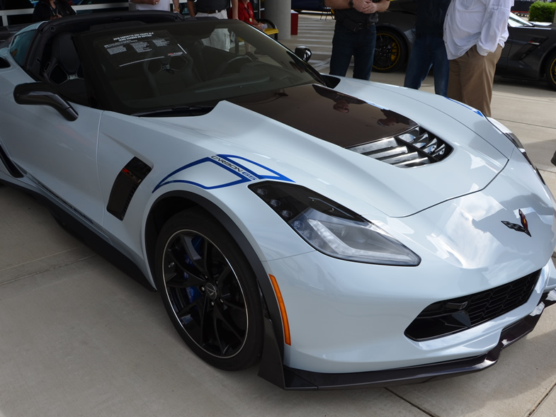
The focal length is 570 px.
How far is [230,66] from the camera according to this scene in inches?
126

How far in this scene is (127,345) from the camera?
254 centimetres

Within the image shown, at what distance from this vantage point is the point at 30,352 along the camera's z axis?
2.48 m

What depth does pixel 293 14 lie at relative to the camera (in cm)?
1397

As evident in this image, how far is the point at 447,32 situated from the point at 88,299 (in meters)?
3.65

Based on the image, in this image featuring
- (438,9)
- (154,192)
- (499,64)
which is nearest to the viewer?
(154,192)

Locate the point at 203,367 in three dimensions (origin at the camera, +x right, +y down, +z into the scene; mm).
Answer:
(-317, 676, 2395)

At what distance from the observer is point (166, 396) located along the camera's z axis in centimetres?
223

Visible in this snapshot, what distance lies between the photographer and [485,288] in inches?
77.1

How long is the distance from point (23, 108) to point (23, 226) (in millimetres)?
854

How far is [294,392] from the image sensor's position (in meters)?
2.26

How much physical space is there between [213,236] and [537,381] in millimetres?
1449

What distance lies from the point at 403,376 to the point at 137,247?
1.31 m

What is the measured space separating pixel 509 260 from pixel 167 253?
135 centimetres

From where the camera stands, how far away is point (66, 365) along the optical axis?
2.40m

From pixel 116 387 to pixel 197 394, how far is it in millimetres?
339

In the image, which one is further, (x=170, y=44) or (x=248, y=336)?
(x=170, y=44)

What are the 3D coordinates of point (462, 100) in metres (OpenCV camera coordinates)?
(1.63, -0.96, 5.06)

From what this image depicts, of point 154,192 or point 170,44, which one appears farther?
point 170,44

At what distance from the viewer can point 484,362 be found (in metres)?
2.06

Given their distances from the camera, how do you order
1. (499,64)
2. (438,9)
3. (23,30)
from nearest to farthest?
(23,30) → (438,9) → (499,64)

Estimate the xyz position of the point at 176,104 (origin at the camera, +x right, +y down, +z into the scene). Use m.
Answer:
(-0.51, -0.52, 2.82)

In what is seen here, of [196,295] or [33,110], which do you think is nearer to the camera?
[196,295]
